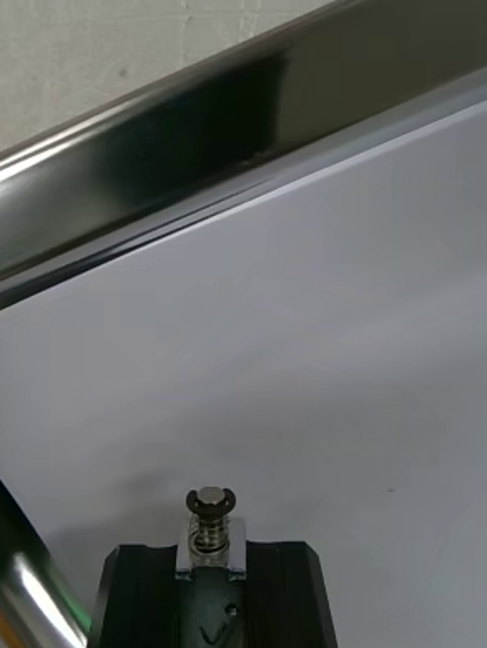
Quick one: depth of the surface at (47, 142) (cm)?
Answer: Around 6.6 cm.
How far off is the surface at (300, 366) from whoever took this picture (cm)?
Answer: Approximately 10.7 cm.
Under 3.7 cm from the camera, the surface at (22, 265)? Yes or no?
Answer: no
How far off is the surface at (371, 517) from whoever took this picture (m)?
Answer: 0.119 m from the camera.
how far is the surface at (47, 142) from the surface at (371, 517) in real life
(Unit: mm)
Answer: Somewhere around 87 mm.
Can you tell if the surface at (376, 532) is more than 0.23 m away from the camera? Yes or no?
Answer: no
